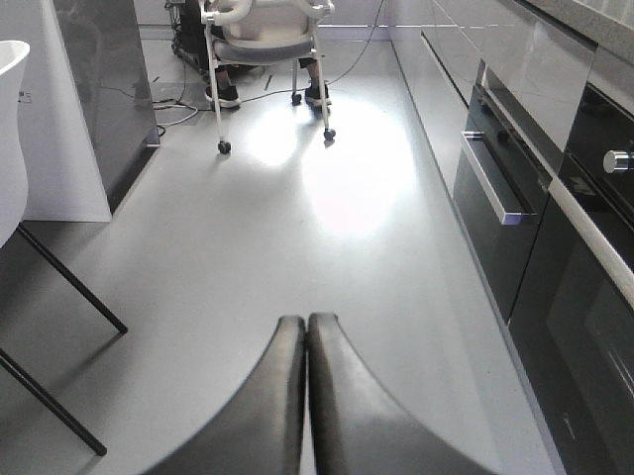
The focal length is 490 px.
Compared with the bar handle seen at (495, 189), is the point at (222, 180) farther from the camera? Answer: Yes
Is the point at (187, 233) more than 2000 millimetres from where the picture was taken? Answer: No
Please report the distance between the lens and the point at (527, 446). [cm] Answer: It's 105.8 centimetres away.
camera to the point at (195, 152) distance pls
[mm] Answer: 2260 millimetres.
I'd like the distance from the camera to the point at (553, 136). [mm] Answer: Approximately 945 millimetres.
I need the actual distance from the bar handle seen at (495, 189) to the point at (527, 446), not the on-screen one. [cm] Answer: About 57.9 centimetres apart.
